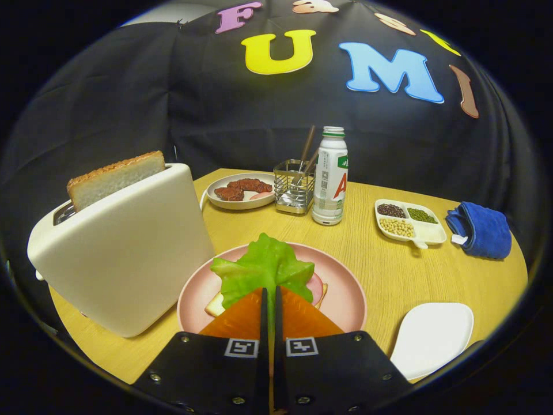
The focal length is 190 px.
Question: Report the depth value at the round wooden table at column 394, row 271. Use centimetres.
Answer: 24 cm

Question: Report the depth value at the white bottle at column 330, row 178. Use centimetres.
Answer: 31 cm

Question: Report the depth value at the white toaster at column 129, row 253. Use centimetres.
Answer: 13 cm

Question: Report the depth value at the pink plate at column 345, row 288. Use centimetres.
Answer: 20 cm

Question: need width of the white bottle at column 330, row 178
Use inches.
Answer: 2 in

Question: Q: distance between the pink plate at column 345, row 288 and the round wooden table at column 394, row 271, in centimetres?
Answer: 11 cm

